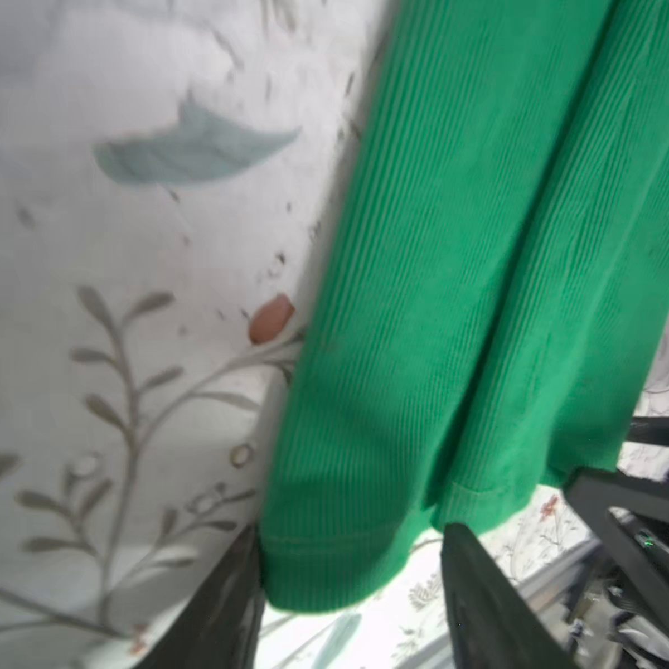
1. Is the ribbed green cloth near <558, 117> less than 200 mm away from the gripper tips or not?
yes
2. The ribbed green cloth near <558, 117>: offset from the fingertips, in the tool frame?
right: 52 mm, up: 91 mm and forward: 45 mm
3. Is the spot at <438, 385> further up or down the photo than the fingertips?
up
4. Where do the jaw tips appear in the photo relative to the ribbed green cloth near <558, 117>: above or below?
below
